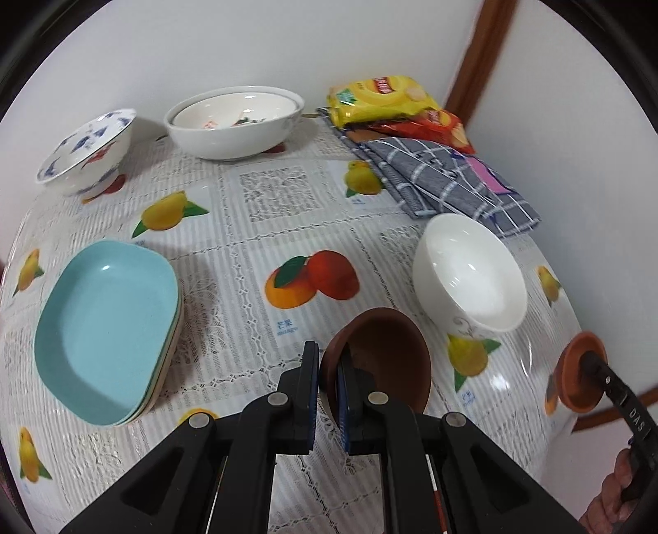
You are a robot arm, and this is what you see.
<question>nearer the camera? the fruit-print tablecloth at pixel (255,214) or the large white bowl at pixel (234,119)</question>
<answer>the fruit-print tablecloth</answer>
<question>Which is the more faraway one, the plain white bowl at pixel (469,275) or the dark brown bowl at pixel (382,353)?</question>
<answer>the plain white bowl</answer>
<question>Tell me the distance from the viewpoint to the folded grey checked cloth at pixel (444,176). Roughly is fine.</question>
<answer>approx. 25 centimeters</answer>
